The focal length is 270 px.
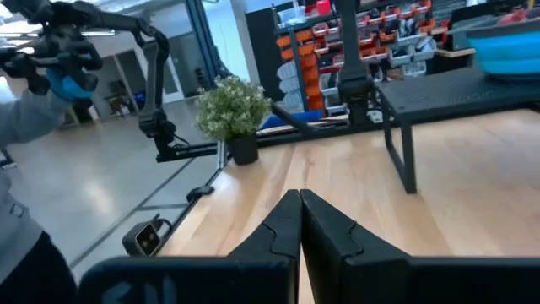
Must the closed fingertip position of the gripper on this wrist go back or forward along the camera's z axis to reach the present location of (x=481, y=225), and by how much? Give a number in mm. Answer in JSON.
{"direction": "forward", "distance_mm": 227}

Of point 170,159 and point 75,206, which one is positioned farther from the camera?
point 75,206

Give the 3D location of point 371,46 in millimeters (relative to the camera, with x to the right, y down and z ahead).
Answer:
(823, -866, 2207)

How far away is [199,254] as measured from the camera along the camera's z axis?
414 mm

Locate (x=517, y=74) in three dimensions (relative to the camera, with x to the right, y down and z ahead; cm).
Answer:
(35.3, -11.2, 38.4)

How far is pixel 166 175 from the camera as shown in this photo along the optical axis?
3199mm

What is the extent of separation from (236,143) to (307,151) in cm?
17.9

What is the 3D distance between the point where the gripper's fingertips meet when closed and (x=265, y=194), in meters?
0.431

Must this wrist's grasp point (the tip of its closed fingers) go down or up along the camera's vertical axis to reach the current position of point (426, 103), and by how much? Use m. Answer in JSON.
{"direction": "up", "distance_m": 0.090}

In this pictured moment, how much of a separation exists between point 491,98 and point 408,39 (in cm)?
199.9

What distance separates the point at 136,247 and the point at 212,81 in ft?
1.531

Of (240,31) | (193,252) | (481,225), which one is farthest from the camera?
(240,31)

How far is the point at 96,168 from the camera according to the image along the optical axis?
410.7cm

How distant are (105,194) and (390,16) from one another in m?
3.335

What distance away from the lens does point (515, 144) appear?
19.16 inches

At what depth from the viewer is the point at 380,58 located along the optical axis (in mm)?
2160

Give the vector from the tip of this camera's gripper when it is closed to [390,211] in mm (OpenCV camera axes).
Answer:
(166, 69, 292)

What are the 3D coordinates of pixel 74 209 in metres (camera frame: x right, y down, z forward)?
(-2.121, 0.606, 2.898)

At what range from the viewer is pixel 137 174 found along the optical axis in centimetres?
346.2

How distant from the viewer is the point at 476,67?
504 mm

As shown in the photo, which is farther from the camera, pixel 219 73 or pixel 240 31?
pixel 240 31

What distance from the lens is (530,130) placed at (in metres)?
0.522

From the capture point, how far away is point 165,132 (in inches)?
33.35

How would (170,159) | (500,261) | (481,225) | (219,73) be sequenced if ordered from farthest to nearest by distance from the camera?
(170,159) → (219,73) → (481,225) → (500,261)

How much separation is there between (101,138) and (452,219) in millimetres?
6254

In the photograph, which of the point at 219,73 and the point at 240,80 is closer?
the point at 240,80

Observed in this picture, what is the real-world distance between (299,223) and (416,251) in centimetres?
31.6
